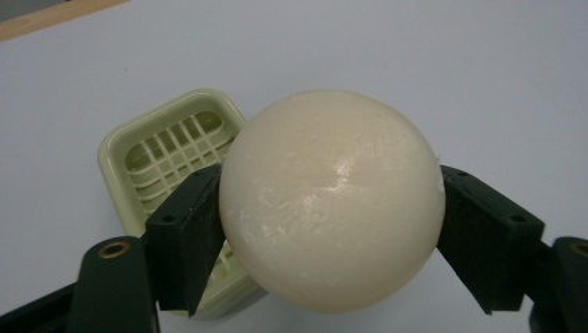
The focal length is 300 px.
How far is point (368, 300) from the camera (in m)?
0.069
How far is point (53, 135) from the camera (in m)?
0.216
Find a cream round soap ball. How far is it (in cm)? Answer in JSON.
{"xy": [333, 194], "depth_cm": 7.1}
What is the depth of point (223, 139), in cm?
19.2
